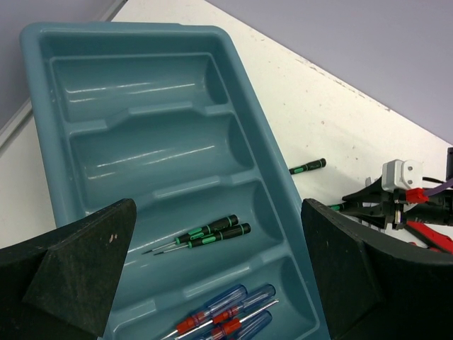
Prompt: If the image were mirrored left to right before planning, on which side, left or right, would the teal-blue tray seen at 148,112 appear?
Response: Right

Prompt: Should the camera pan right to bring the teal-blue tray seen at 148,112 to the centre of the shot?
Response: No

